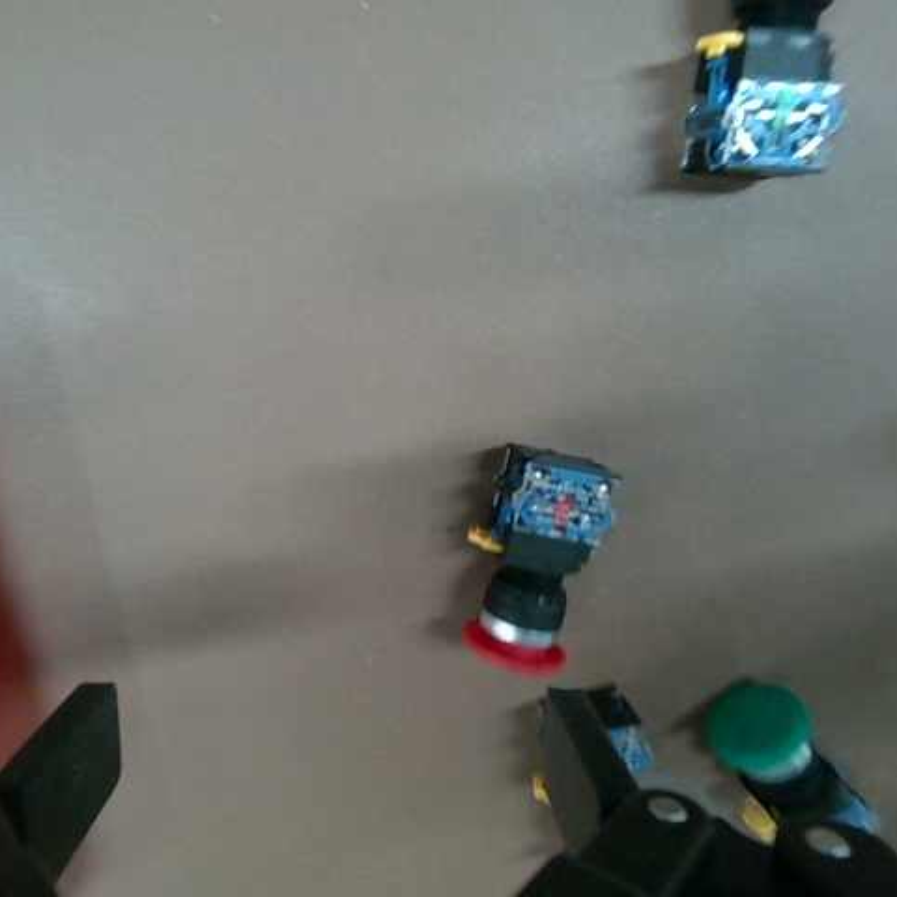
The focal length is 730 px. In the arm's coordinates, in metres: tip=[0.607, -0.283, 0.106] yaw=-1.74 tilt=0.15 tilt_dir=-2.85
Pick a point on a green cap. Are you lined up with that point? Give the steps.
Green cap: pixel (759, 727)
Where the gripper would land: (330, 557)
Error right in the image ≈ 0.164 m
Error up in the image ≈ -0.071 m
Image right, in the arm's axes = (cos(yaw), sin(yaw)) = (cos(-1.74), sin(-1.74)) = (-0.168, -0.986)
Image up, in the arm's axes = (-sin(yaw), cos(yaw)) = (0.986, -0.168)
Move = error right × image right + error up × image up = 0.164 × (-0.168, -0.986) + (-0.071) × (0.986, -0.168) = (-0.098, -0.150) m
Goal = tip + move = (0.607, -0.283) + (-0.098, -0.150) = (0.509, -0.433) m
Distance to move = √((-0.098)² + (-0.150)²) = 0.179 m
Lined up (within 0.02 m)? 0.179 ≥ 0.02, so no
